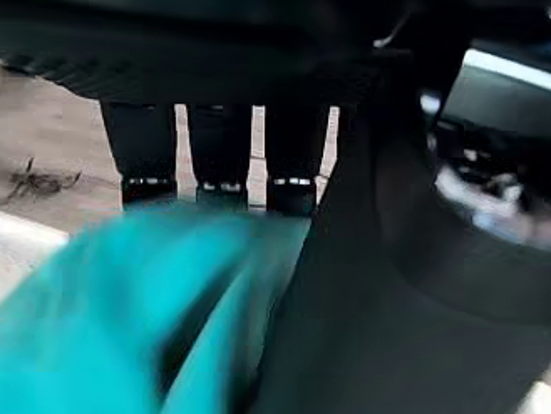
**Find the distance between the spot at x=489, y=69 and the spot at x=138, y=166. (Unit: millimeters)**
92 millimeters.

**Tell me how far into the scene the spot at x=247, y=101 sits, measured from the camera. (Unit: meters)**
0.092 meters.

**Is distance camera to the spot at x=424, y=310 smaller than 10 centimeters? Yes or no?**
Yes.

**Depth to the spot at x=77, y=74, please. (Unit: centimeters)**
7.7 centimeters.

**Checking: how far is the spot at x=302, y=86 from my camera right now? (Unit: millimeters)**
84 millimeters.

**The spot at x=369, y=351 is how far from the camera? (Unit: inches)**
2.8 inches.

